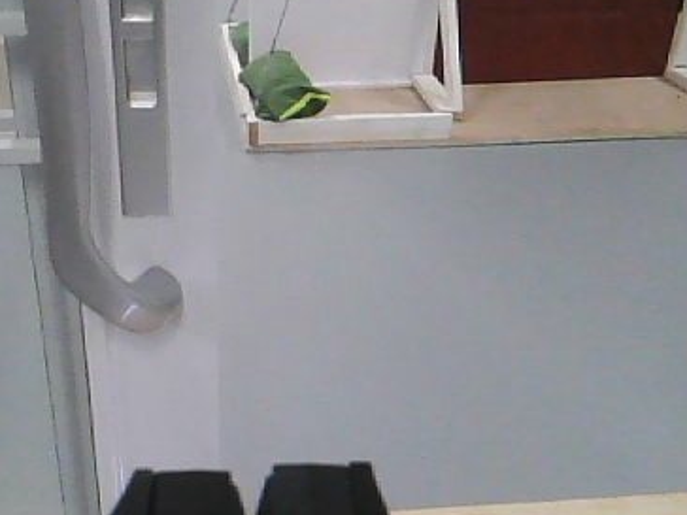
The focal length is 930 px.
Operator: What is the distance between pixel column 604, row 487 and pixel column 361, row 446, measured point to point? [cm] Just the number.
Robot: 40
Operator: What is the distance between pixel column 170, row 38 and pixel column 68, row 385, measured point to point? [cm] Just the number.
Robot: 21
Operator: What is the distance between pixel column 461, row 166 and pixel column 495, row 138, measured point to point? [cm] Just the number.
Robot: 22
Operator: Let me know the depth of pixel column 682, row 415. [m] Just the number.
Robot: 1.74
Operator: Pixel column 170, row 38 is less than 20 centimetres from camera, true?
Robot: No
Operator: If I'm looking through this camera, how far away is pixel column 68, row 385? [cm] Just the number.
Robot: 52
